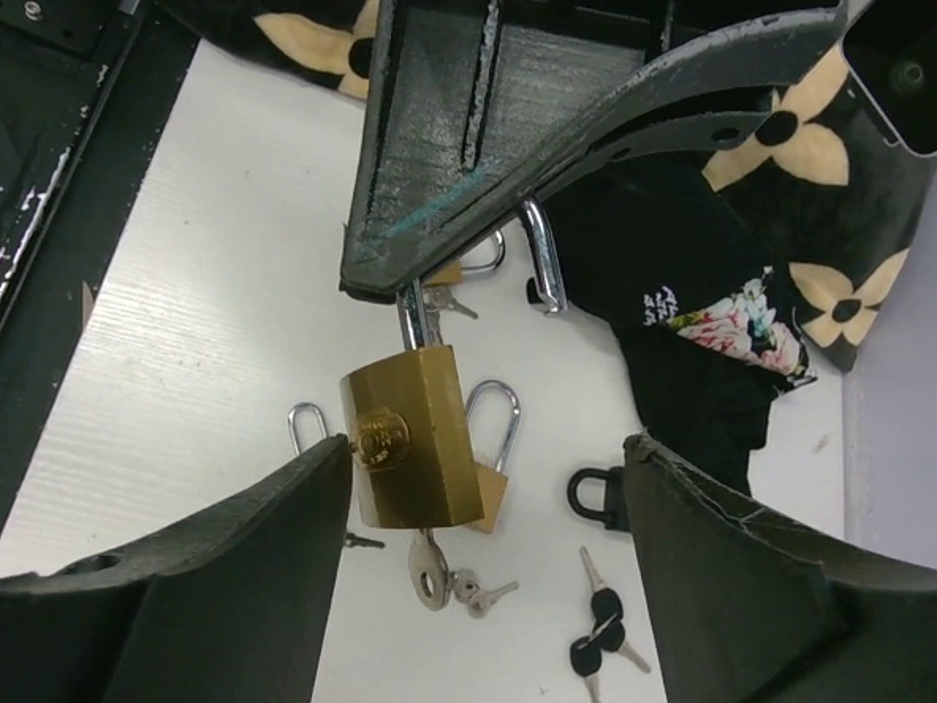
**Question:** How far does the brass padlock at pixel (405, 415) sit from the gripper fingertips? Measure in inches.
**Answer:** 0.9 inches

**Question:** Sideways adjustment for the black padlock at pixel (613, 516)? Measure in inches.
**Answer:** right 3.9 inches

**Question:** Is the key at pixel (483, 600) less than 24 inches from where the fingers end?
**Answer:** yes

**Question:** The black padlock at pixel (613, 516) — how far ahead of the fingertips along the approach axis? Measure in inches.
**Answer:** 5.7 inches

